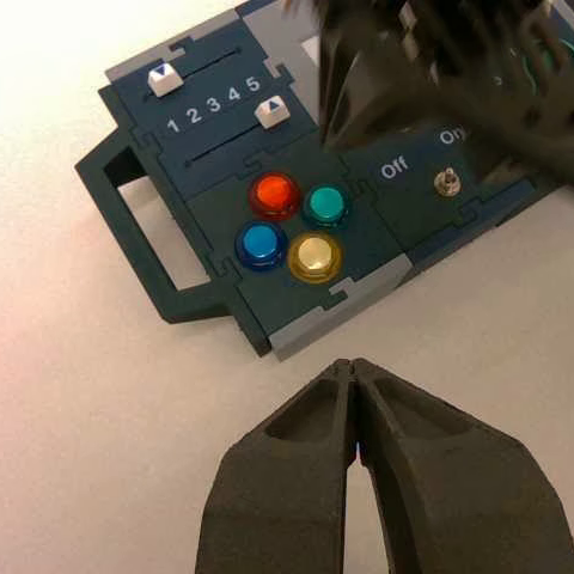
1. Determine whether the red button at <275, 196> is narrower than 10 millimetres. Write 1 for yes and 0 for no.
0
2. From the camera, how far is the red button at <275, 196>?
Approximately 0.323 metres.
